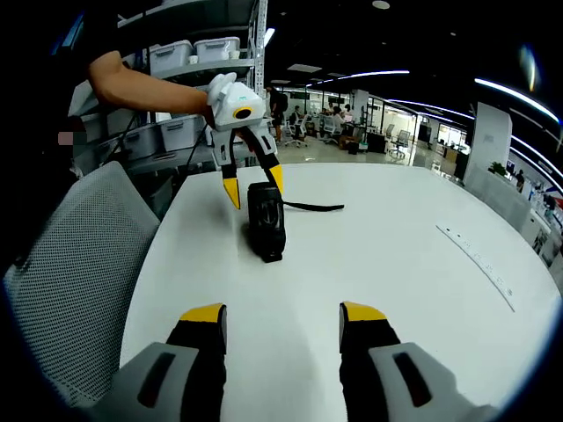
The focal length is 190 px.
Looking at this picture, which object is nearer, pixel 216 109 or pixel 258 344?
pixel 258 344

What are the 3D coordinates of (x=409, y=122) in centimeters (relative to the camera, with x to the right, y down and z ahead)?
(416.2, -316.9, 458.3)

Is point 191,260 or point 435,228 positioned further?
point 435,228

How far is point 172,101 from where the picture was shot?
233mm

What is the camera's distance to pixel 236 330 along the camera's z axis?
0.158 metres

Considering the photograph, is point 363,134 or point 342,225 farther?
point 363,134

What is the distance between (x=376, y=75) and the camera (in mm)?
3678

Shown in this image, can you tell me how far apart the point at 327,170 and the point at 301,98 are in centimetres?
598.7

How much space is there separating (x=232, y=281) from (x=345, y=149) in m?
4.756

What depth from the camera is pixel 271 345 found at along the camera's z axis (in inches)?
5.78

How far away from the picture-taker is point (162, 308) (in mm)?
165

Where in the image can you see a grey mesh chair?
[80, 255]

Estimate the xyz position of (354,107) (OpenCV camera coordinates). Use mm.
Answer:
(2227, -3534, 4936)

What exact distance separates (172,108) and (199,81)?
1.135 m

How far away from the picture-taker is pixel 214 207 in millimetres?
365

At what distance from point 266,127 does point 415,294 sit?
336 millimetres

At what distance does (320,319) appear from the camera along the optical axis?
0.563 feet

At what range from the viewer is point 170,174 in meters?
1.444
